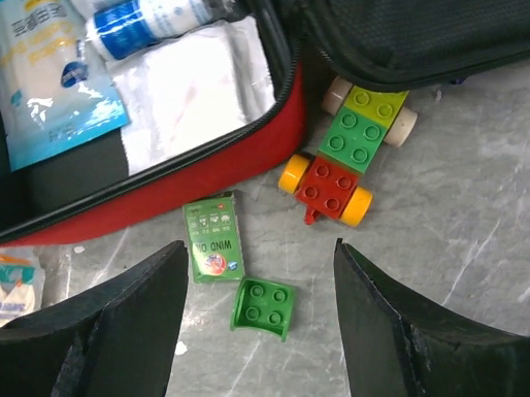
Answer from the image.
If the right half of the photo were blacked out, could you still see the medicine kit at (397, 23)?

no

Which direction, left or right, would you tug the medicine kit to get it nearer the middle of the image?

left

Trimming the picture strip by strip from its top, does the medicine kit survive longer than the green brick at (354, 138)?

no

